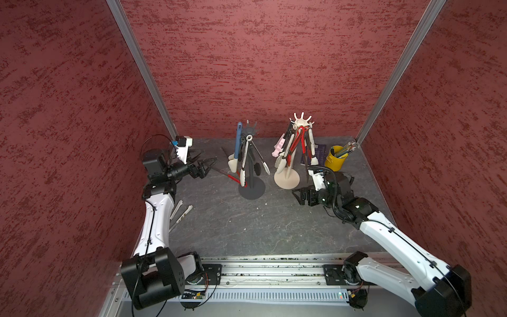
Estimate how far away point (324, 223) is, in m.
0.894
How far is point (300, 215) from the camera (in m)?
0.919
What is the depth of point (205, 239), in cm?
84.1
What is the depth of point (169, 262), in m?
0.403
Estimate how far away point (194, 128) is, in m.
1.208
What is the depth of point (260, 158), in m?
0.768
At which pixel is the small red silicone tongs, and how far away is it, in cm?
(302, 128), 70.5 cm
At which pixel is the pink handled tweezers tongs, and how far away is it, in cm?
(278, 148), 80.0 cm
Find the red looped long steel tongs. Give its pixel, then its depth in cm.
(305, 129), 72.2 cm
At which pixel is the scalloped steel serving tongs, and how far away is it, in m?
(281, 161), 0.822 m
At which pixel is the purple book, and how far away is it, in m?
(320, 151), 1.160 m
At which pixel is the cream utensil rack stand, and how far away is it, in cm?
(286, 178), 103.8 cm
